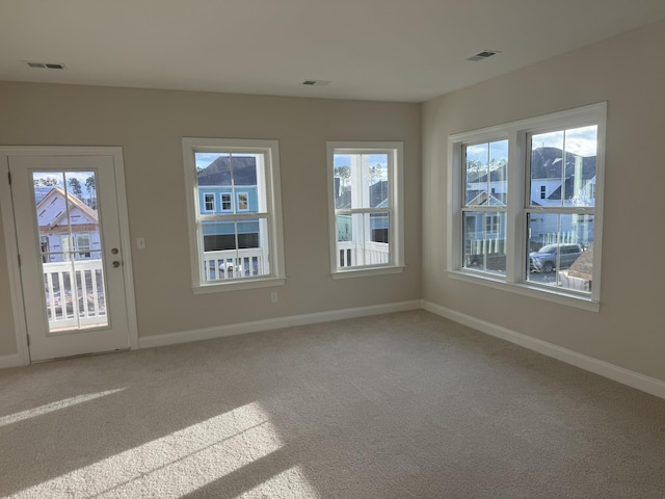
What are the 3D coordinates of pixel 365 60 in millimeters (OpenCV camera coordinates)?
(265, -1526, 3574)

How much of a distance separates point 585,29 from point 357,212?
290 cm

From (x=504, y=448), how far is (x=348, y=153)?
11.8 feet

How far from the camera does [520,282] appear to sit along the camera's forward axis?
14.0ft

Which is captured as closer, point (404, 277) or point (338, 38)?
point (338, 38)

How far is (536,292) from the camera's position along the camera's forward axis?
13.1ft

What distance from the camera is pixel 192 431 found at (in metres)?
2.80

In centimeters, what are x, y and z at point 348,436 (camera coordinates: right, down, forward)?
(10, 114, 270)

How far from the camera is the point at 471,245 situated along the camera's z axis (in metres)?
4.95

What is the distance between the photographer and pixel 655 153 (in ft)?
9.87

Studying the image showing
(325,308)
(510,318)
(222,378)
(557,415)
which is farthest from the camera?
(325,308)

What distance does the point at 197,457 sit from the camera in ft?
8.25

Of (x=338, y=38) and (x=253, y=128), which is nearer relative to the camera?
(x=338, y=38)

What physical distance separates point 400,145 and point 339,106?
0.88 meters

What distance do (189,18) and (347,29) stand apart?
989 millimetres

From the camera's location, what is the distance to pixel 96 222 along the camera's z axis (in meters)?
4.20

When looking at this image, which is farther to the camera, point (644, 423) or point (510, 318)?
point (510, 318)

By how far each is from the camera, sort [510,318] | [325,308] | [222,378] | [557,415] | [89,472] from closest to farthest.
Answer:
1. [89,472]
2. [557,415]
3. [222,378]
4. [510,318]
5. [325,308]

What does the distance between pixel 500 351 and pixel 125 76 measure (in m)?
4.13

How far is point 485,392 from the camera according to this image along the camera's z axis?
3.23 meters

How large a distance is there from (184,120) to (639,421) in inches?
175

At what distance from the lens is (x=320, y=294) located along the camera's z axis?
514 centimetres

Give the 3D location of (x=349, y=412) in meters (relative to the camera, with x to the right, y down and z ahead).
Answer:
(0.12, 1.11, 3.01)
